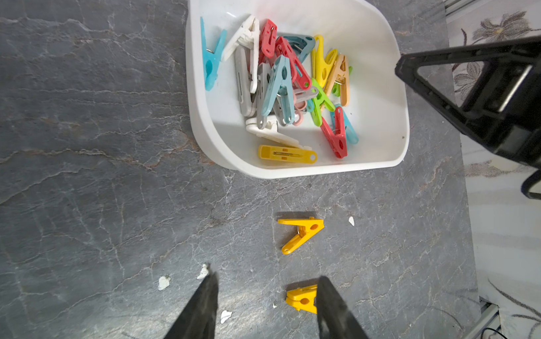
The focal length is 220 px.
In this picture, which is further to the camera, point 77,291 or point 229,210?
point 229,210

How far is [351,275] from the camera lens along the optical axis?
280mm

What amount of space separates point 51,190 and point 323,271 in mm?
246

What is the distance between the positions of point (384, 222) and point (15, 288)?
36.9 cm

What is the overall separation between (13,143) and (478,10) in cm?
89.8

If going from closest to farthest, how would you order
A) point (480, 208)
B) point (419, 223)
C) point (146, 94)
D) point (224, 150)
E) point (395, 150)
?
point (224, 150)
point (146, 94)
point (395, 150)
point (419, 223)
point (480, 208)

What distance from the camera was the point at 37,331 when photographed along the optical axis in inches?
4.98

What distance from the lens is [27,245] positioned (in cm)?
12.5

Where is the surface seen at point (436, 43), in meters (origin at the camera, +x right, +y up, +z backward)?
(0.377, 0.268, -0.504)

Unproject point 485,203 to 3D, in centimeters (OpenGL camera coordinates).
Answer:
(53.3, -7.7, -57.0)

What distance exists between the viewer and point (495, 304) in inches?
22.15

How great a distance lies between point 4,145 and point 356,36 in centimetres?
32.2

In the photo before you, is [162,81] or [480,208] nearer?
[162,81]

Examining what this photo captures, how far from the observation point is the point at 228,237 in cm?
19.4

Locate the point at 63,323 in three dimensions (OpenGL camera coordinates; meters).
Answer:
(-0.124, -0.085, -0.133)

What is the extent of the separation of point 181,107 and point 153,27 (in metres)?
0.063

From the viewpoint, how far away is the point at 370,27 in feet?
0.823

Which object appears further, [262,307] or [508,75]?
[262,307]

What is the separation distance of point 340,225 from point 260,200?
0.117 meters

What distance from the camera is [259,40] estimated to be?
0.681 feet

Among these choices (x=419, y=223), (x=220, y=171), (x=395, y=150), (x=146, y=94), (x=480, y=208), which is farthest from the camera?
(x=480, y=208)

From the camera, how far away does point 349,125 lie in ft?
0.898

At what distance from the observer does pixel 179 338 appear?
0.211 feet
